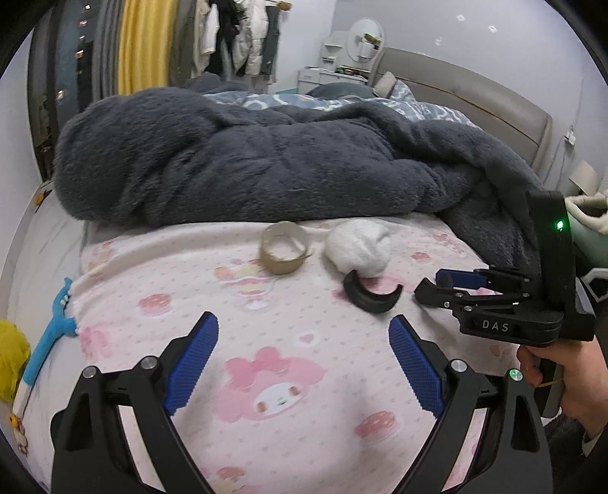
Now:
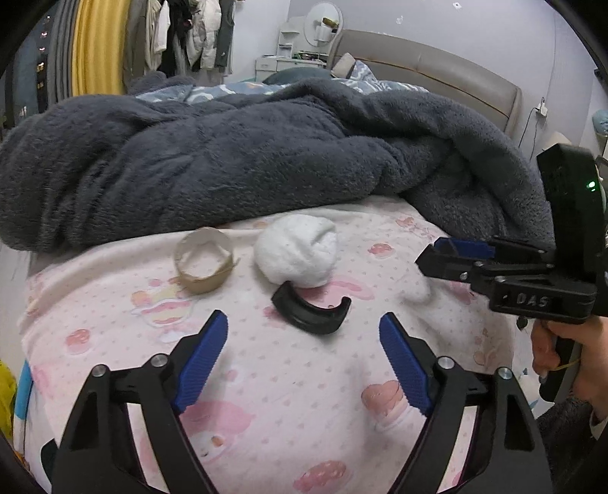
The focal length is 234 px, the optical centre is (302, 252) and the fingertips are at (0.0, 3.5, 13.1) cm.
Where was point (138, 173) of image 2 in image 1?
[225, 167]
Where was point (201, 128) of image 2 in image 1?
[275, 136]
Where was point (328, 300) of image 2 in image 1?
[382, 289]
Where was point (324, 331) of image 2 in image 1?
[380, 311]
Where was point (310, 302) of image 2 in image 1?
[368, 290]
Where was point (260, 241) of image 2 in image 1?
[332, 237]
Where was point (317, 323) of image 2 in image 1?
[374, 305]
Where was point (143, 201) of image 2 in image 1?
[228, 192]
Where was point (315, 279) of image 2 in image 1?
[375, 271]
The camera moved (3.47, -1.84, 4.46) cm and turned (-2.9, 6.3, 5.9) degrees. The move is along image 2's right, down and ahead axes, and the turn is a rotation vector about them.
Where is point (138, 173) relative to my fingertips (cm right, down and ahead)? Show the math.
Match in image 1: (225, 167)
Lens distortion: too large to triangulate
Depth ≈ 16.7 cm
Right of the camera ≈ -15.0 cm
Down from the camera ≈ -7.2 cm
From the fingertips = (right, down, depth) - fingertips = (-15.0, -7.2, 16.7) - (0.0, 3.5, 13.1) = (-15.0, -10.7, 3.6) cm
Between the fingers? no
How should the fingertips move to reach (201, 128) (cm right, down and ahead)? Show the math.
Match in image 1: (275, 136)
Lens distortion: too large to triangulate
Depth ≈ 22.3 cm
Right of the camera ≈ -11.6 cm
Down from the camera ≈ -14.2 cm
From the fingertips = (right, down, depth) - fingertips = (-11.6, -14.2, 22.3) - (0.0, 3.5, 13.1) = (-11.6, -17.7, 9.2) cm
Between the fingers? no
